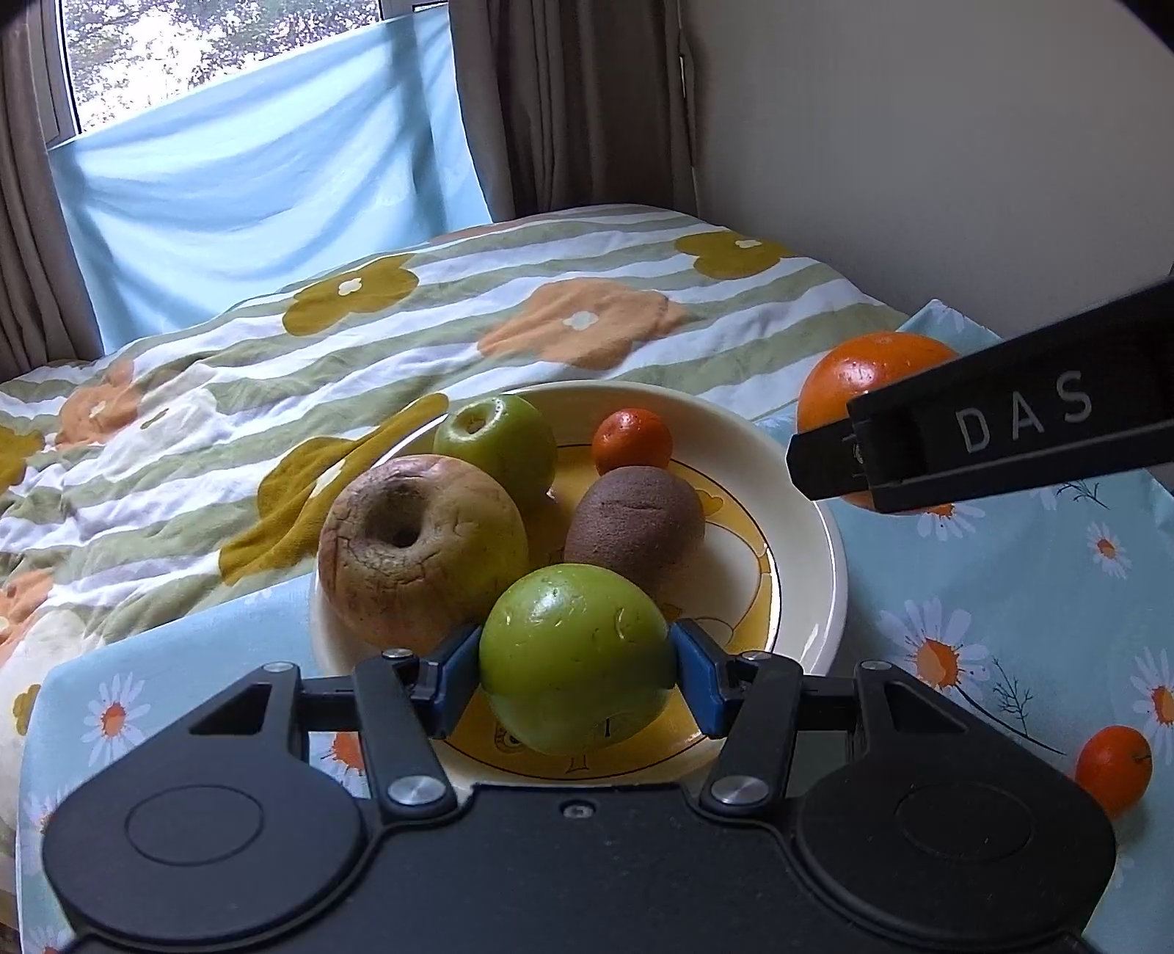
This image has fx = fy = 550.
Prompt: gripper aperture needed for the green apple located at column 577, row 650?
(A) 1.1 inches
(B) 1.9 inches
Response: (B)

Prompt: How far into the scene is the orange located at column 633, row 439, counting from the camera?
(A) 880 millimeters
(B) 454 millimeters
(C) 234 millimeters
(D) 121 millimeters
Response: (C)

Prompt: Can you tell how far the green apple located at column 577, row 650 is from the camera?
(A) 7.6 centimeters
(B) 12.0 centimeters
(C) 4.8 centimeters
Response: (B)

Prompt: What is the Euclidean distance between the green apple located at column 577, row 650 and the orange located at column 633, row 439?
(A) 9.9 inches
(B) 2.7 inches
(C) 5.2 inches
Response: (C)

